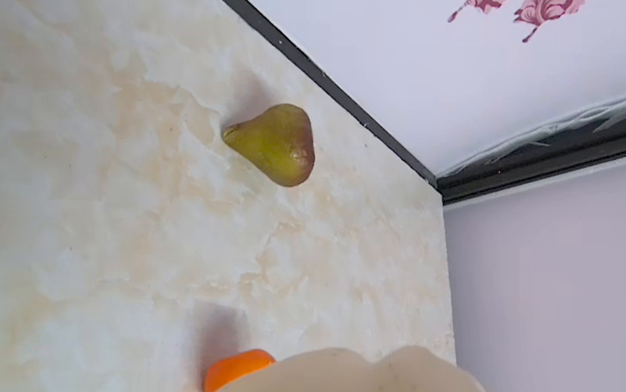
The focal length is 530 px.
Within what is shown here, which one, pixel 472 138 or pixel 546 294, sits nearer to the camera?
pixel 546 294

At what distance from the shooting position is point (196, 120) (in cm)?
35.3

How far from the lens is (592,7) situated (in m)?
0.522

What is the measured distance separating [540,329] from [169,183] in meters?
0.520

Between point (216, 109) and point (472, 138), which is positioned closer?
point (216, 109)

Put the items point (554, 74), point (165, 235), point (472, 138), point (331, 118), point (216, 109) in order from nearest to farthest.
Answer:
point (165, 235) → point (216, 109) → point (331, 118) → point (554, 74) → point (472, 138)

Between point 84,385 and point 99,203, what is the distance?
3.40 inches

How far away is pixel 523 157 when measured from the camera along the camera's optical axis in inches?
27.68

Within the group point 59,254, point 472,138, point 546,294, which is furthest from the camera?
point 472,138

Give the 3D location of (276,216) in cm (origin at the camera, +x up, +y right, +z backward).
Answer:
(-1.6, -2.7, -39.7)

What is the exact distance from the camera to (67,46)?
286 millimetres

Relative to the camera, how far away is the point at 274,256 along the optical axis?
0.385 metres

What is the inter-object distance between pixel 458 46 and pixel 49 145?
417 millimetres

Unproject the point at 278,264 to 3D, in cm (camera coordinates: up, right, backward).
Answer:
(-4.8, -2.5, -38.5)

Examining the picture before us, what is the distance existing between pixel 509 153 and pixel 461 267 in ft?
0.523

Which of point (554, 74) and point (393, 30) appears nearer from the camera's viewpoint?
point (393, 30)

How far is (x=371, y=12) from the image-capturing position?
50.1 cm

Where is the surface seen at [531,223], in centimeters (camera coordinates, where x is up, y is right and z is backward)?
(-3.6, 29.1, -69.5)

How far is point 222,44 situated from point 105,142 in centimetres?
13.7

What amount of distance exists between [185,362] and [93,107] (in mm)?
139

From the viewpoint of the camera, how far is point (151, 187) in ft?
1.004

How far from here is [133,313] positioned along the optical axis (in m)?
0.273

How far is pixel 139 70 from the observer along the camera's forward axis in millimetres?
323
